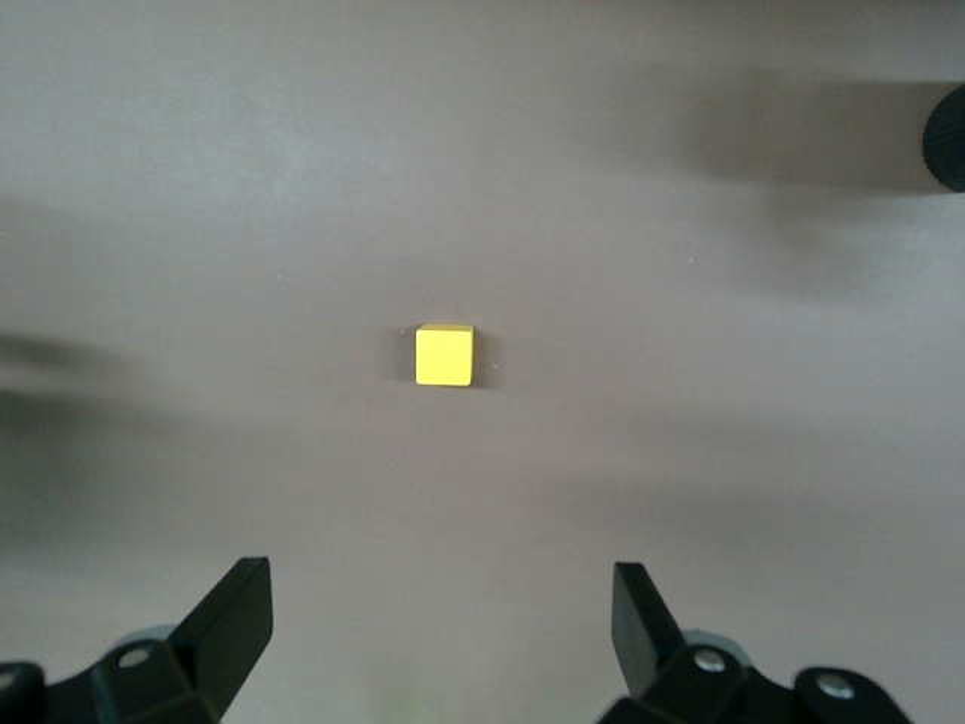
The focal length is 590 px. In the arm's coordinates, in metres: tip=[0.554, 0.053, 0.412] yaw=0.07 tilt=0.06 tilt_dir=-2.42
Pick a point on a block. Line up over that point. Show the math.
Block: pixel (444, 356)
Where the gripper would land: (490, 362)
Offset right in the image ≈ -0.040 m
Offset up in the image ≈ 0.013 m
Image right, in the arm's axes = (cos(yaw), sin(yaw)) = (cos(0.07), sin(0.07)) = (0.998, 0.070)
Image up, in the arm's axes = (-sin(yaw), cos(yaw)) = (-0.070, 0.998)
Move = offset right × image right + offset up × image up = -0.040 × (0.998, 0.070) + 0.013 × (-0.070, 0.998) = (-0.041, 0.010) m
New position = tip + move = (0.554, 0.053) + (-0.041, 0.010) = (0.513, 0.063) m
Distance to move = √((-0.041)² + 0.010²) = 0.042 m
Lined up to begin with (within 0.02 m)? 0.042 ≥ 0.02, so no
